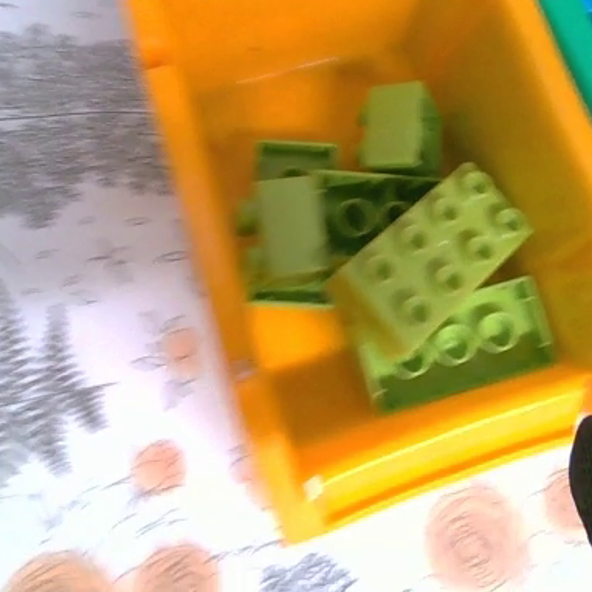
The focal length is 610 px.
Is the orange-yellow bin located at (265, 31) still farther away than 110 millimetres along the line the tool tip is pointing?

yes

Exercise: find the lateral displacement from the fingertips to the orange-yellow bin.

left by 2 millimetres

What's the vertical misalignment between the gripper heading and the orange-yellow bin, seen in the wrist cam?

up by 40 millimetres

